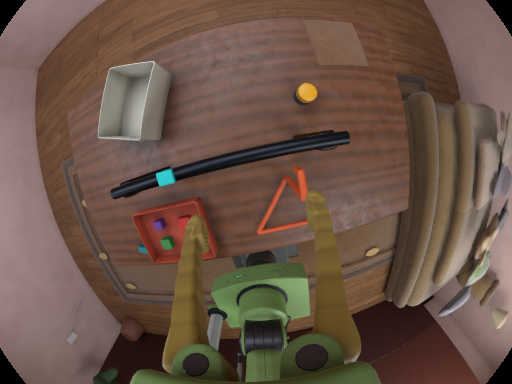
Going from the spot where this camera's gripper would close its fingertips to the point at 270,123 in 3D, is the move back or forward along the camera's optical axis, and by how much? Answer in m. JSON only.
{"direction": "forward", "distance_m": 0.324}

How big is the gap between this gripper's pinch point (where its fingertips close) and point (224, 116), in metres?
0.408

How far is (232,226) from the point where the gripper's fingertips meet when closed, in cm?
42.7

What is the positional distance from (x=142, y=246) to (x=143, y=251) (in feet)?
0.066

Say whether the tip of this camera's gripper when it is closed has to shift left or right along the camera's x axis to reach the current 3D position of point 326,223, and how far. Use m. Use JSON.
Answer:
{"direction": "right", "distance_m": 0.046}

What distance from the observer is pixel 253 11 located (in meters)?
0.948

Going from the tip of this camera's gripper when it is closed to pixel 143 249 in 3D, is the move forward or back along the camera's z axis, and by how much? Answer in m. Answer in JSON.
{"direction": "forward", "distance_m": 0.409}

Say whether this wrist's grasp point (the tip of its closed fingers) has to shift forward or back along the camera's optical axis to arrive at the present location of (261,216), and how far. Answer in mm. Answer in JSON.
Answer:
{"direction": "forward", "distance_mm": 401}

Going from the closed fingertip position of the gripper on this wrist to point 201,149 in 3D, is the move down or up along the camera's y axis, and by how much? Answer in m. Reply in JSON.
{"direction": "up", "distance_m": 0.149}

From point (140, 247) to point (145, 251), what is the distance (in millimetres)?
26

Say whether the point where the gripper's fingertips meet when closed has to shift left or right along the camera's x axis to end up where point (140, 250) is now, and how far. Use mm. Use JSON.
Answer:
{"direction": "left", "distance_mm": 453}

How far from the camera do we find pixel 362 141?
1.669 ft

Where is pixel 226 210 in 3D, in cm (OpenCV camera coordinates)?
(-9.4, 5.9, 56.6)

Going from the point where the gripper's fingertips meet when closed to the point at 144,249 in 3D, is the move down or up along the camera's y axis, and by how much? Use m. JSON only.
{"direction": "down", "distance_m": 0.200}

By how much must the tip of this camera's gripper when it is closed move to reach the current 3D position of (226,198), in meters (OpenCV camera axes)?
(-0.091, -0.002, 0.384)

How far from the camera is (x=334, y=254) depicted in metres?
0.079

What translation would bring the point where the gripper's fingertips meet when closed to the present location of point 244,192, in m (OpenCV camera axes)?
(-0.035, -0.020, 0.379)

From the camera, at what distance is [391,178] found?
0.543 metres

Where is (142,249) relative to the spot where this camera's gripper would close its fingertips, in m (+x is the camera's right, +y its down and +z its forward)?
(-0.440, 0.202, 0.409)

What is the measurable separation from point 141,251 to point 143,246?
24 mm
